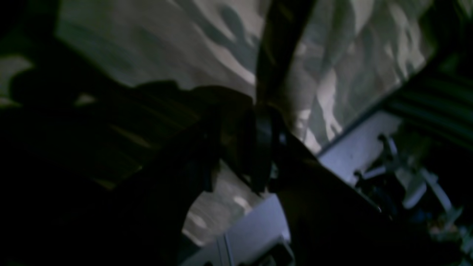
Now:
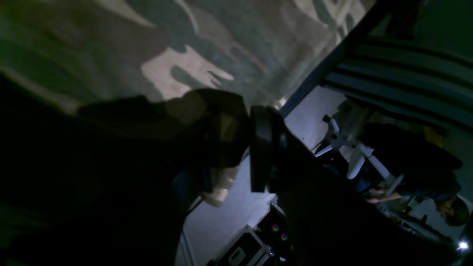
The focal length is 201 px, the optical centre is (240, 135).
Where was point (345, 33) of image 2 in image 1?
[404, 75]
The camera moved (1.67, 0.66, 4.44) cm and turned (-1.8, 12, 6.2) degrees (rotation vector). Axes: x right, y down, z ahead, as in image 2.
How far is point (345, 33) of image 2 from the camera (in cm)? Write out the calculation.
Same point in image 1: (404, 75)
Lens distortion: small
Corrected for the turn = (404, 75) rotated by (1.8, -12, -6.2) degrees = (338, 63)
Disparity in y = 63 - 33 = 30 px
Pixels from centre = 63 - 135 = -72 px
Depth = (focal length * move down - pixels from centre * move ahead) / disparity = (201 * 0.66 - (-72) * 4.44) / 30 = (132.66 - (-319.68)) / 30 = 452.34 / 30 = 15.1 cm
